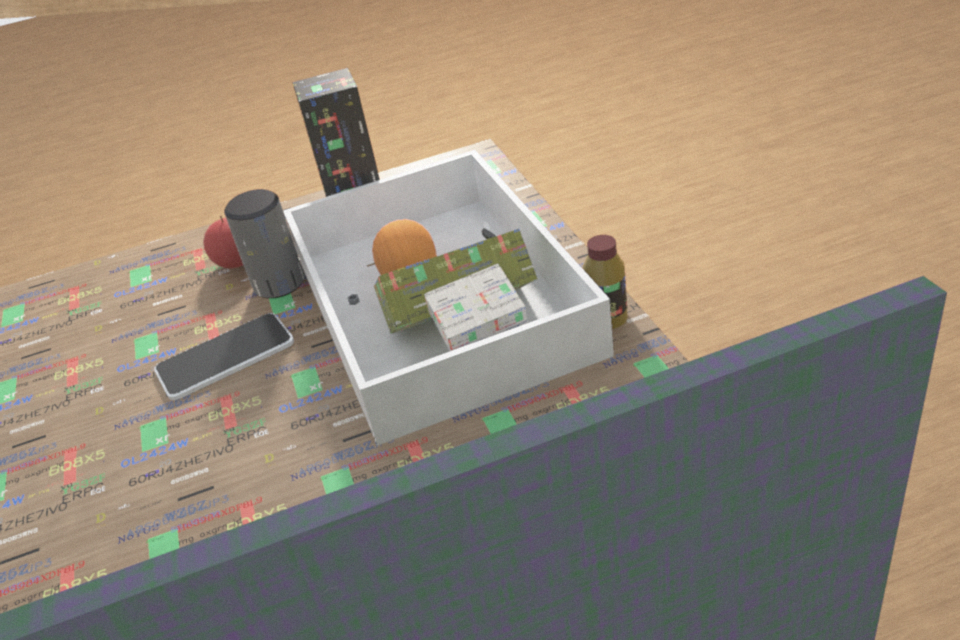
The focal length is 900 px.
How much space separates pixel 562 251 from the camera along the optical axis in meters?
0.973

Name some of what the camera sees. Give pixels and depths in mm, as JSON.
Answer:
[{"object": "phone", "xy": [222, 356], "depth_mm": 1028}]

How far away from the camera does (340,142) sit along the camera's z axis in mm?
1133

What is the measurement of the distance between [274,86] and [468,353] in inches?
117.85

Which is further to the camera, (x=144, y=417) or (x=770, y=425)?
(x=144, y=417)

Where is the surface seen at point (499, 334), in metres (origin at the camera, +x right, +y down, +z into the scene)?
(0.019, 0.014, 0.877)

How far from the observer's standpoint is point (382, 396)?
0.858m

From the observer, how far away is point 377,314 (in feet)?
3.463

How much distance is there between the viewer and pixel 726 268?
2216mm

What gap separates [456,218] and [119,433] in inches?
19.49

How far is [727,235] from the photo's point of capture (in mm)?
2325

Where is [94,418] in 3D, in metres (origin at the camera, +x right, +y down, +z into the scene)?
(-0.421, 0.108, 0.988)

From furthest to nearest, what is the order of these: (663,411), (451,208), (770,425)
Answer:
(451,208) > (770,425) > (663,411)

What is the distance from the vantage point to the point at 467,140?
2.966 meters

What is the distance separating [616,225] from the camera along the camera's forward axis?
2438 millimetres

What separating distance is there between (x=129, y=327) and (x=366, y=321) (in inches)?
12.17

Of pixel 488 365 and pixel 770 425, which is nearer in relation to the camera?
pixel 770 425

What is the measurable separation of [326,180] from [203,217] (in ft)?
5.900
